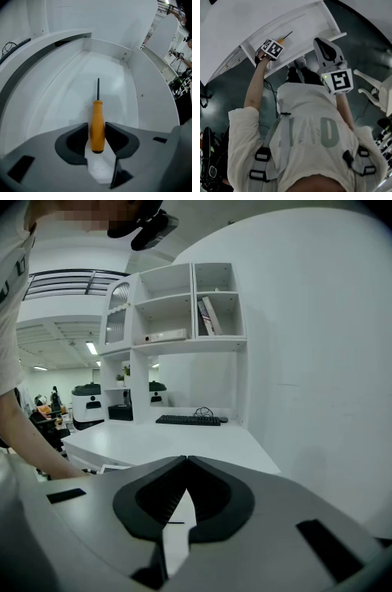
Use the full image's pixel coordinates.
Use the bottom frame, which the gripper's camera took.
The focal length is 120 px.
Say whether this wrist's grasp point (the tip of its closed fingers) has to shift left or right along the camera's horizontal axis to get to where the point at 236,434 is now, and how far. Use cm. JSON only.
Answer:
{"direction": "right", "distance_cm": 22.2}

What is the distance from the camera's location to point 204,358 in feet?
3.756

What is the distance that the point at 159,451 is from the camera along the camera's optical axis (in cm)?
41.3

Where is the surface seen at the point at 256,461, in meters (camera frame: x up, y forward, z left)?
(-0.227, 0.347, -0.215)

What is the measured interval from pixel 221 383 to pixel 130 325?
2.775ft

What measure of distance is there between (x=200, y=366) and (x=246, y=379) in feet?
2.169

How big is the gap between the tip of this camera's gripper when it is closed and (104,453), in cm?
44.9

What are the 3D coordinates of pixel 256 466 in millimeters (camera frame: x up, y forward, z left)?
(-230, 320, -201)

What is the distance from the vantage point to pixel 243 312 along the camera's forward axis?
54.8 centimetres

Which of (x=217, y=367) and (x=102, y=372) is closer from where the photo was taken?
(x=102, y=372)

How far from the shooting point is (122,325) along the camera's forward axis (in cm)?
61.1

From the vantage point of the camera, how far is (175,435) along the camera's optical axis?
1.847 ft

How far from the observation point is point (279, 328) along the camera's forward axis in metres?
0.610

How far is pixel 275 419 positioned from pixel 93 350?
3.728 m

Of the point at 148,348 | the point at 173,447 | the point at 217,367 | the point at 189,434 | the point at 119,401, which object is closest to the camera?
the point at 173,447

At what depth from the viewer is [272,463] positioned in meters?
0.326

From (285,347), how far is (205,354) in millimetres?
713

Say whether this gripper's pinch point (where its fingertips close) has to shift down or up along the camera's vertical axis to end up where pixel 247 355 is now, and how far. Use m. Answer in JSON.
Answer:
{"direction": "up", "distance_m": 0.276}

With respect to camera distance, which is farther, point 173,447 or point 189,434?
point 189,434

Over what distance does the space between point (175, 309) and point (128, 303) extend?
12.90 inches

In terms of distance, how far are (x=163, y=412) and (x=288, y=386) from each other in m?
0.904

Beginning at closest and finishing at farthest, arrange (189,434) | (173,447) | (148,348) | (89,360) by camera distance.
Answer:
(173,447) → (189,434) → (148,348) → (89,360)

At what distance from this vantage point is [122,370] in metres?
0.825

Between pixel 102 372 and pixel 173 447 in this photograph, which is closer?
pixel 173 447

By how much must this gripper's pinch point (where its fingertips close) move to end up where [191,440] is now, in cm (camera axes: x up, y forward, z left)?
(-15.1, 41.4, 0.7)

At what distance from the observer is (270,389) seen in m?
0.745

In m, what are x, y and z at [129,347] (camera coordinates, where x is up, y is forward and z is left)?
(0.302, 0.619, 0.404)
